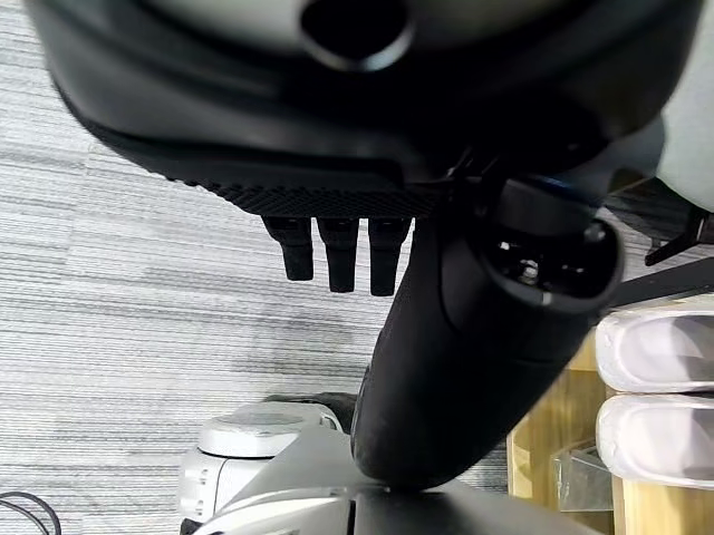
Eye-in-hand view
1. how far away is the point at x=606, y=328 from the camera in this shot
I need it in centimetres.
34.2 cm
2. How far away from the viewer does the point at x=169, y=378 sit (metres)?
0.494 m
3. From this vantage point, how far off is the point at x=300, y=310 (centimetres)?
54.1 cm
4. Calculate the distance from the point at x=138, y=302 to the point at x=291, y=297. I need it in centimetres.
21.7 cm
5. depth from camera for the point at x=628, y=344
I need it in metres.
0.320 m
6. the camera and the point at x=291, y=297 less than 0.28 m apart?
no
